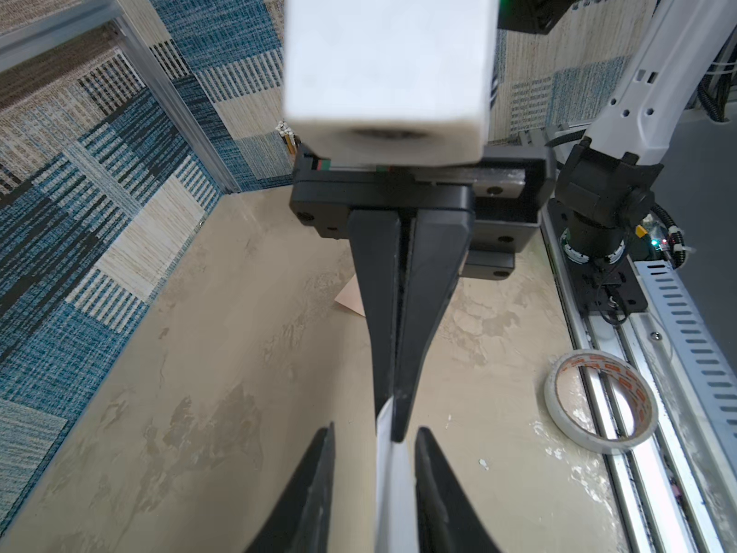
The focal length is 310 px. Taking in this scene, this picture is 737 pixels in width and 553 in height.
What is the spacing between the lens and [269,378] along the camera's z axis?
1.463 feet

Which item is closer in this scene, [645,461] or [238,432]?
[645,461]

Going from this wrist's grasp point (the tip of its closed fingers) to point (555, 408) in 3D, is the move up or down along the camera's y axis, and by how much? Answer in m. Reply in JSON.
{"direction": "down", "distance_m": 0.075}

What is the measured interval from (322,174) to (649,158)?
34.6 cm

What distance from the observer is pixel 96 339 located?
55.8 cm

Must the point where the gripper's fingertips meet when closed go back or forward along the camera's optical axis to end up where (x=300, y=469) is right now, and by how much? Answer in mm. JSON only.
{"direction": "back", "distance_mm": 19}

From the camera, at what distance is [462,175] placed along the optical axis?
0.381 ft

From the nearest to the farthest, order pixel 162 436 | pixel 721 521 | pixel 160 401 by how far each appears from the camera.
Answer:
pixel 721 521 → pixel 162 436 → pixel 160 401

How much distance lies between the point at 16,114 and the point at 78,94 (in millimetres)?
103

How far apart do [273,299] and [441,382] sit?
0.309 m

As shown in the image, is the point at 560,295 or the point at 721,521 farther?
the point at 560,295

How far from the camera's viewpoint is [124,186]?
0.609 metres

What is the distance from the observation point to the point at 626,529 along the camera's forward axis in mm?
268

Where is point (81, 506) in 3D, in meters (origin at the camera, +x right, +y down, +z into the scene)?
(-0.366, 0.276, 0.410)

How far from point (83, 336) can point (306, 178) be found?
63.5cm

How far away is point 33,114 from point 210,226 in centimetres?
31.6

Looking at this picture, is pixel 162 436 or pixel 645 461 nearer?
pixel 645 461

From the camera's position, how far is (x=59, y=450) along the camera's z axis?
0.470 meters

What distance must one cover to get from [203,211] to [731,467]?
94.0 cm

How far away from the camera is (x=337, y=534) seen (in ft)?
1.042

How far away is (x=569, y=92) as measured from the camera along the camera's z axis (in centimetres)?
56.0

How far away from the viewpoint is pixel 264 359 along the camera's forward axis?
0.466m

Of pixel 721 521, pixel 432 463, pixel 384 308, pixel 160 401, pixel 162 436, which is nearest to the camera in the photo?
pixel 432 463

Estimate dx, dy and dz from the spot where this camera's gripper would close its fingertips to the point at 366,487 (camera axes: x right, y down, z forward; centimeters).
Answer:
(-0.2, 16.1, 23.9)

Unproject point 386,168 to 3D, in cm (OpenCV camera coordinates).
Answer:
(0.7, -3.8, 11.7)

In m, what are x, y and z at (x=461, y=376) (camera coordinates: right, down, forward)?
(0.112, 0.112, 0.376)

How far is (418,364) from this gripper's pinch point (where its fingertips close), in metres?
0.030
